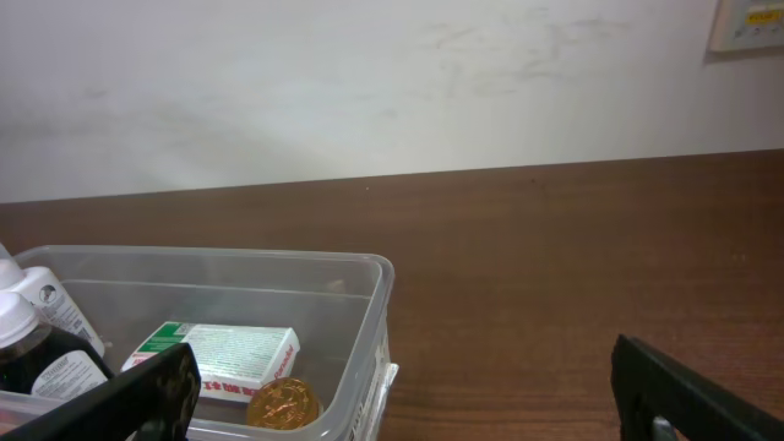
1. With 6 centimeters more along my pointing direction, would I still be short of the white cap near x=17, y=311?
Yes
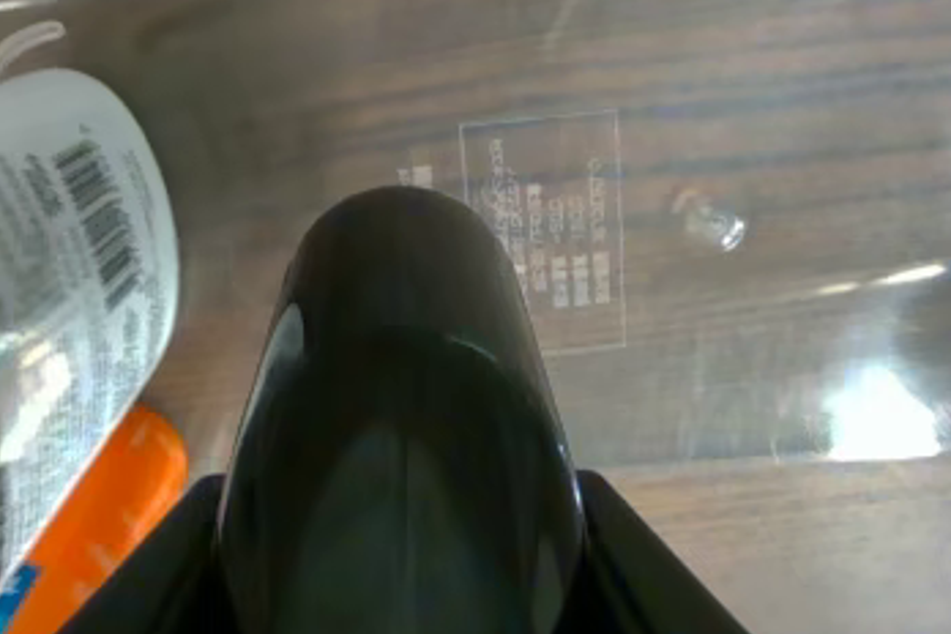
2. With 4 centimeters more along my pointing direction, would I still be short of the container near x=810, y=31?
Yes
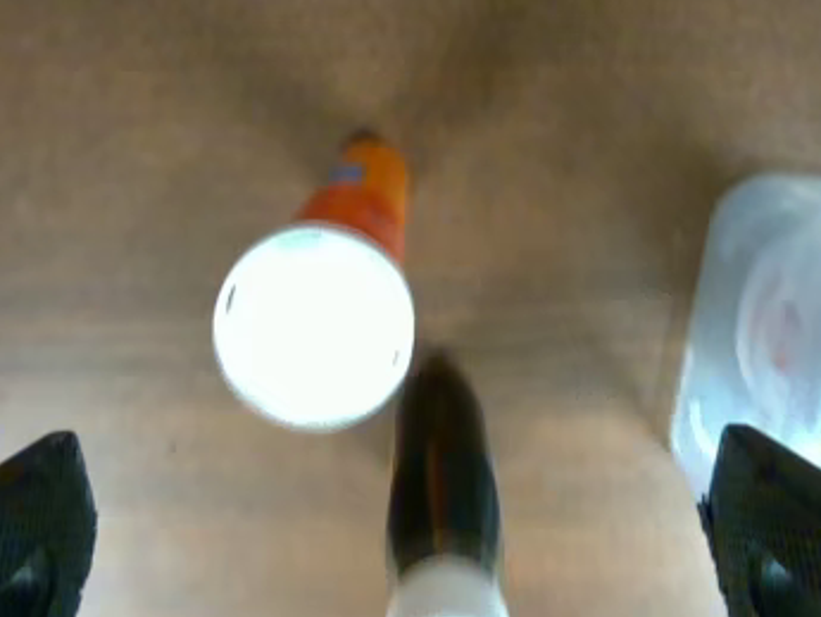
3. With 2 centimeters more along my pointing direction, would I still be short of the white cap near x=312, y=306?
Yes
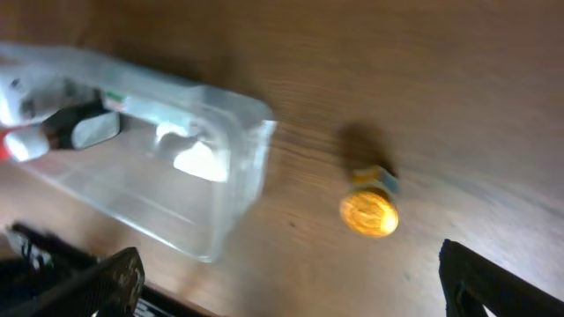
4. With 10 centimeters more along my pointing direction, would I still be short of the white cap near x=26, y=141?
Yes
